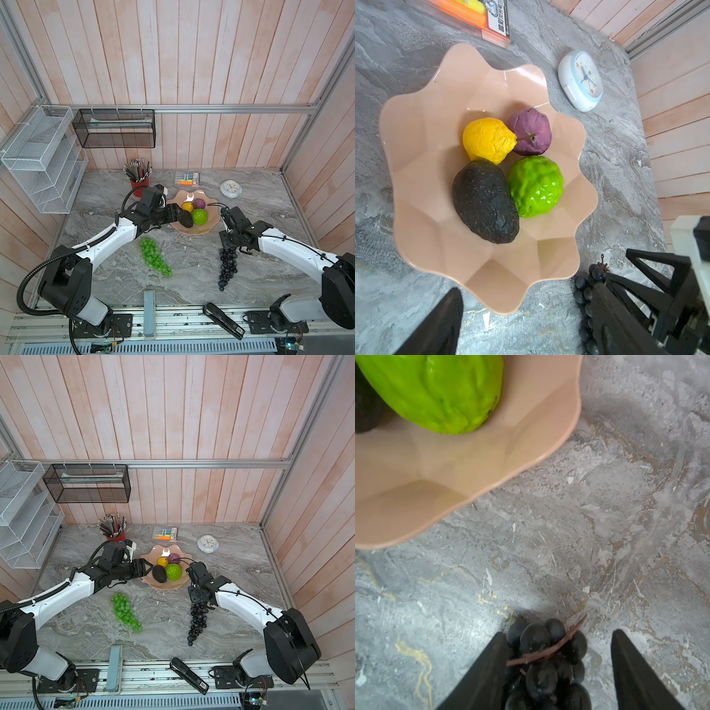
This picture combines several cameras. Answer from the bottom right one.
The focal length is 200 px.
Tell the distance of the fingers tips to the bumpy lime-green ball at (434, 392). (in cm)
13
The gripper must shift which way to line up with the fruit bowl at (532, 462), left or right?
left
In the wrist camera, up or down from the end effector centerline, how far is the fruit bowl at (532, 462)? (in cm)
up 7
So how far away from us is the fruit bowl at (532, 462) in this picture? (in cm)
10
